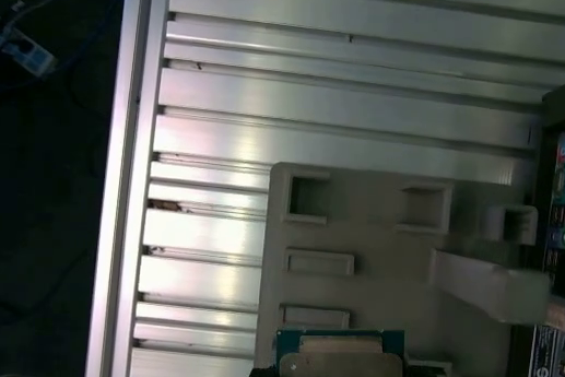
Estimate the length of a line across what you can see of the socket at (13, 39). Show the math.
Real span ≈ 7.1 cm
Opposite edges: (4, 53), (20, 31)
Span in the image = sqrt((20 - 4)^2 + (53 - 31)^2) = 27 px
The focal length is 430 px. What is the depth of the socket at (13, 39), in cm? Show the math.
Distance = focal length * real span / span in the image = 430 * 7.1 / 27 = 113.1 cm
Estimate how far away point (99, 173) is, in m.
1.15
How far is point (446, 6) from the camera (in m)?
0.37
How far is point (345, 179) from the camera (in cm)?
36.2
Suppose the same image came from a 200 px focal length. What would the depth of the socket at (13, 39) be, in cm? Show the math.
Distance = focal length * real span / span in the image = 200 * 7.1 / 27 = 52.6 cm
